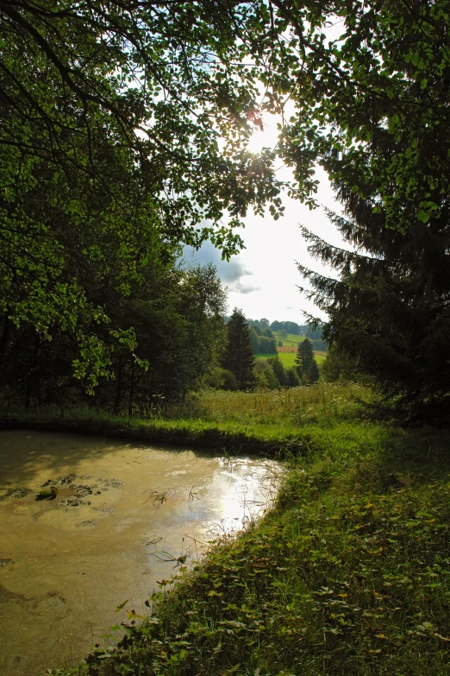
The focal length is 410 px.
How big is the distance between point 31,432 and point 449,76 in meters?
9.59

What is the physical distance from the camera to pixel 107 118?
4.25m

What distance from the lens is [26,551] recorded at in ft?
12.3

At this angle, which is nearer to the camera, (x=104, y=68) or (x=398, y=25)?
(x=398, y=25)

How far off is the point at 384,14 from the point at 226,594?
3887 mm

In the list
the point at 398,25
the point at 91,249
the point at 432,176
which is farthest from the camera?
the point at 91,249

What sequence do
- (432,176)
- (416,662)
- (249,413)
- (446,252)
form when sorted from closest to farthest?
(416,662) → (432,176) → (446,252) → (249,413)

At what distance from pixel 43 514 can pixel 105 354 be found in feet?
6.28

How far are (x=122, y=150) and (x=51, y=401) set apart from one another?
30.9 ft

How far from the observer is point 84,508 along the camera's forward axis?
4770mm

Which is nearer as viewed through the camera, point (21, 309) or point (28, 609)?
point (28, 609)

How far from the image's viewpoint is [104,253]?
9.78 meters

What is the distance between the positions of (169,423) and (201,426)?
30.9 inches

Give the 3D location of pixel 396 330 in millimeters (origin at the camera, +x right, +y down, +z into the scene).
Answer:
(2810, -127, 6770)

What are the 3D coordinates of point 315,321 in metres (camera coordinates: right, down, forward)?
(1.74, -0.32, 7.95)

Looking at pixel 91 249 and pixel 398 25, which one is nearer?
pixel 398 25

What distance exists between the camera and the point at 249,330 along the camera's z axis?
4688 cm

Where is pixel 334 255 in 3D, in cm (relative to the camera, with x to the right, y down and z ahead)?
(229, -174, 865)

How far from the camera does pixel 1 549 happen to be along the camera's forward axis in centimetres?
379

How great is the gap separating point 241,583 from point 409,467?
9.98ft

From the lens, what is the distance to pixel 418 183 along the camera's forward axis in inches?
130

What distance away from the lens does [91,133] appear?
14.8 feet

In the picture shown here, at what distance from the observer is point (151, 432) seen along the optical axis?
8125 millimetres
